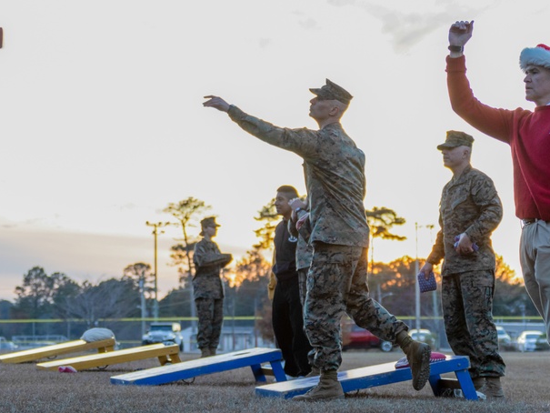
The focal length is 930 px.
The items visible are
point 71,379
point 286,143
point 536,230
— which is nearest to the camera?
point 536,230

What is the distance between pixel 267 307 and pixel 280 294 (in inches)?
1325

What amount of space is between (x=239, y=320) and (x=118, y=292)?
658 inches

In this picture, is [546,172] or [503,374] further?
[503,374]

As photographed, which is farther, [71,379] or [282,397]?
[71,379]

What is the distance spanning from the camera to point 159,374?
8.15 m

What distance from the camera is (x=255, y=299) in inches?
2239

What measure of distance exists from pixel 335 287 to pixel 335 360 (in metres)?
0.53

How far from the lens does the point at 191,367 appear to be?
8410 millimetres

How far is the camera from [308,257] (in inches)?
285

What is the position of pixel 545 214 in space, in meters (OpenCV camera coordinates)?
(1.19, 0.03, 4.03)

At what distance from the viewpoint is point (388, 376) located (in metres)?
6.77

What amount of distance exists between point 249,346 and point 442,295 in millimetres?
36871

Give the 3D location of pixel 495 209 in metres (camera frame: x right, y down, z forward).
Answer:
(1.64, 0.02, 6.79)

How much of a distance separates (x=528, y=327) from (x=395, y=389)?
198 feet

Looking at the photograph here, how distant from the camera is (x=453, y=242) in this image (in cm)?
696

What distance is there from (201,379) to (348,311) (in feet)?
13.1

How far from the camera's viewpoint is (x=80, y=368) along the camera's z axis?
12011 millimetres

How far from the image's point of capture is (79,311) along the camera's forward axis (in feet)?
212

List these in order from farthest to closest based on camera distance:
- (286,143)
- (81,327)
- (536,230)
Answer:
(81,327)
(286,143)
(536,230)

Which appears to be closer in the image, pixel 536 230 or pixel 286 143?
pixel 536 230

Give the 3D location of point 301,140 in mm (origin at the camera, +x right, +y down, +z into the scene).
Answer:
(180, -446, 6299)

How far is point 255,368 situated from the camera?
31.6 ft
